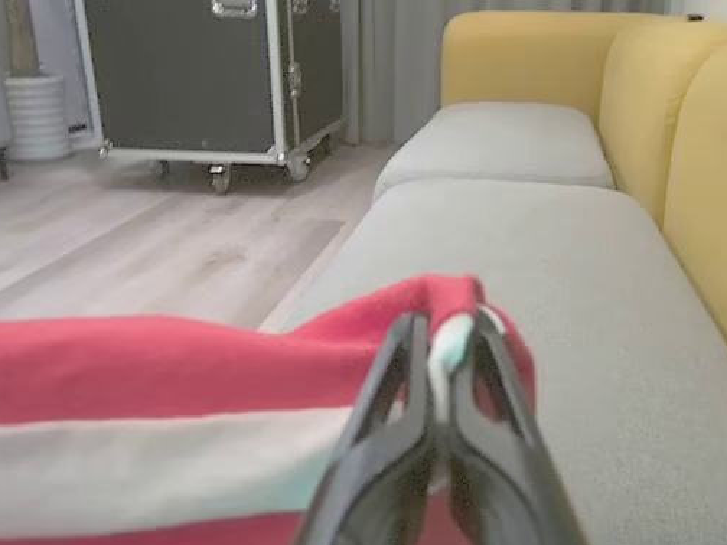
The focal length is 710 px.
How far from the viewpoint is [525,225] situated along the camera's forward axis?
3.795 feet

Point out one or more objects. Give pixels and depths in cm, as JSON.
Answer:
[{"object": "pale wooden floor", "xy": [87, 235], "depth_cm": 226.6}]

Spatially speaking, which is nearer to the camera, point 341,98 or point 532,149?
point 532,149

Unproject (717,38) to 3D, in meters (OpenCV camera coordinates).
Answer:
(0.721, -0.479, 1.386)

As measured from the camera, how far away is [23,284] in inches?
75.35

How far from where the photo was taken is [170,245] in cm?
217.5

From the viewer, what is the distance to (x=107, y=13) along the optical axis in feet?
8.247

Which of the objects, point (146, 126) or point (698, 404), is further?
point (146, 126)

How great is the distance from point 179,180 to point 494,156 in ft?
5.106

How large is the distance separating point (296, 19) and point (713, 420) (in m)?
2.291

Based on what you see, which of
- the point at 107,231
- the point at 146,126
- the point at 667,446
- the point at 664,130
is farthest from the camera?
the point at 146,126

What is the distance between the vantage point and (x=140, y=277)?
1.935m

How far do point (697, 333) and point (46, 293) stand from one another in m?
1.576

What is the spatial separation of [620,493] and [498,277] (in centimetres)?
41.1

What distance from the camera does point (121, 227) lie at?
2.343 metres

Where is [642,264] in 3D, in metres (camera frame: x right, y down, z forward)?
(0.410, -0.012, 1.012)

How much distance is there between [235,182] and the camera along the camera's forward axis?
112.35 inches

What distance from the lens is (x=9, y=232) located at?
7.555 feet
